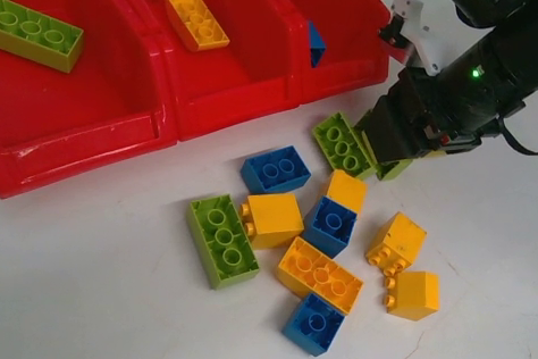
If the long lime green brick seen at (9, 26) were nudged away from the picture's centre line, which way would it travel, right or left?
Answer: left
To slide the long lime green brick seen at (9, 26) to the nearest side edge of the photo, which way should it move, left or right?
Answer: left
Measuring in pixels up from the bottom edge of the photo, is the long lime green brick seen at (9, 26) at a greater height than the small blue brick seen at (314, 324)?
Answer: yes
